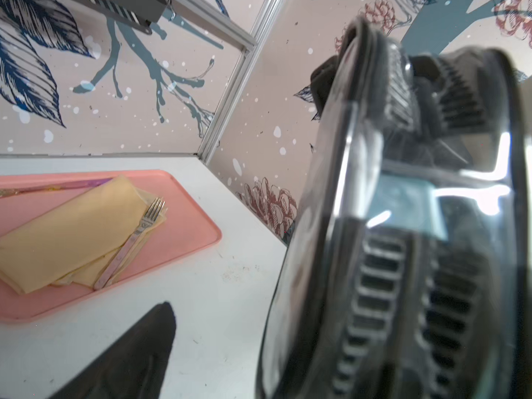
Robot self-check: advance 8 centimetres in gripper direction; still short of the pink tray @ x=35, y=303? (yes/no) Yes.
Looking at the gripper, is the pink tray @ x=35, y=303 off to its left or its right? Left.
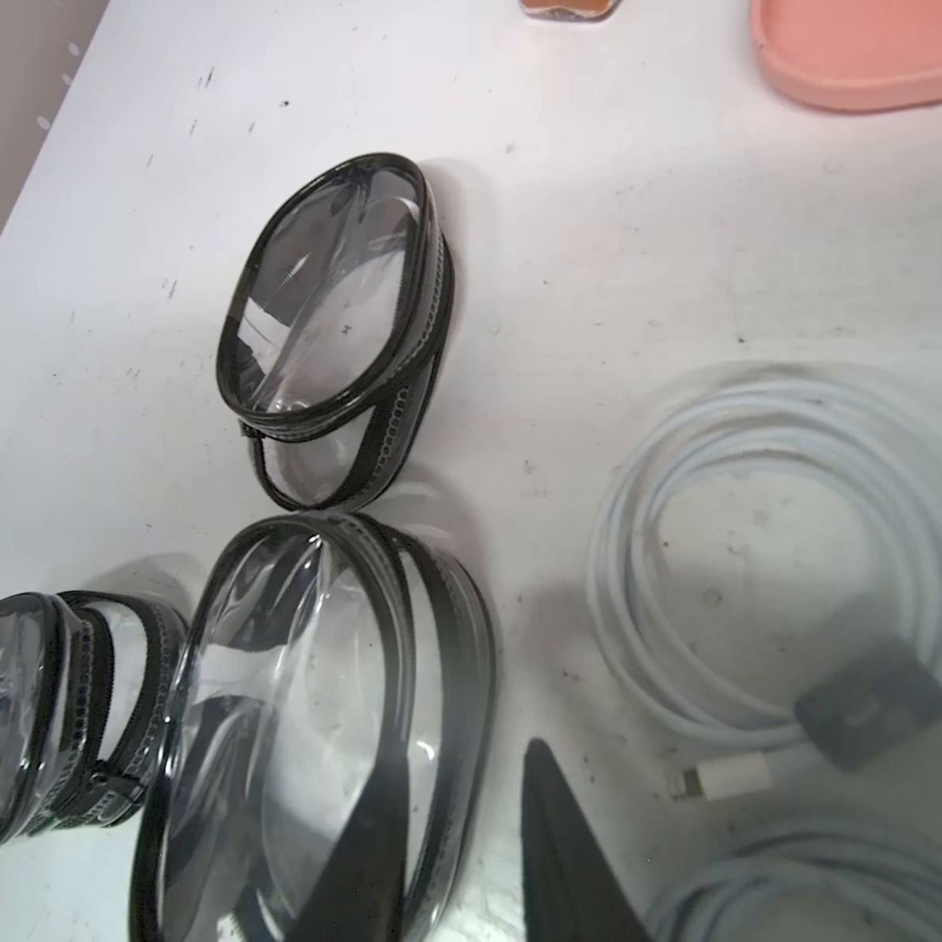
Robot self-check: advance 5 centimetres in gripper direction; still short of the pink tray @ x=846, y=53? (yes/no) Yes.
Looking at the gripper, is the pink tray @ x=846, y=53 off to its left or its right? Right.
